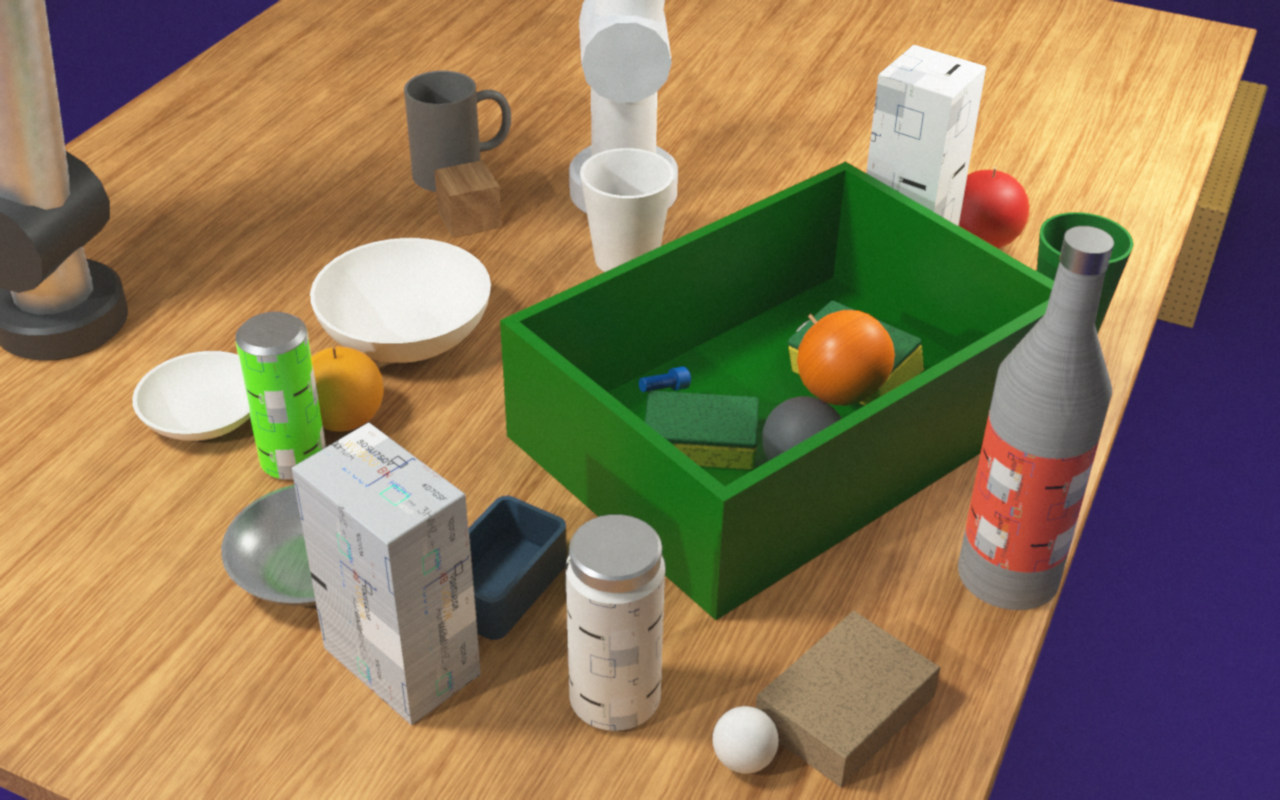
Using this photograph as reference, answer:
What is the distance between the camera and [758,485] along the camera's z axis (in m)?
1.05

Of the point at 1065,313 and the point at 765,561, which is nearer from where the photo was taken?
the point at 1065,313

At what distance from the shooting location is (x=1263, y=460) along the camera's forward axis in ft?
7.63

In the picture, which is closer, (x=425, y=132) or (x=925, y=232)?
(x=925, y=232)

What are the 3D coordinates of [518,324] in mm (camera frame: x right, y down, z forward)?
(-94, -58, 1185)

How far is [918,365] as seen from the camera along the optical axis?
4.149 feet

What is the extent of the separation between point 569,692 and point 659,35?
2.081 ft

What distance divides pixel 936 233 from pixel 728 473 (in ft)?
0.92

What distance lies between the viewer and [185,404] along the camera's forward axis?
50.61 inches

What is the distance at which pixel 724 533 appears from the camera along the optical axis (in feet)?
3.47

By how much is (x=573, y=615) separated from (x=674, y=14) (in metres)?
1.08

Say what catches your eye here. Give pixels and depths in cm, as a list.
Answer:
- bowl (193, 396): 129.4 cm
- tray (513, 561): 115.2 cm

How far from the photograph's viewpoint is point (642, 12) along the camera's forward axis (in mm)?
1390

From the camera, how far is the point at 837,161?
160.5 centimetres

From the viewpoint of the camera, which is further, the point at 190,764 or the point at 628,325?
the point at 628,325

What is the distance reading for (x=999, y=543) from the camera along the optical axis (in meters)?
1.09

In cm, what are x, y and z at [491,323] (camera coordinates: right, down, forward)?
(-13.4, -6.9, 138.3)

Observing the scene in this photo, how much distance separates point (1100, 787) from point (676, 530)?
1005mm
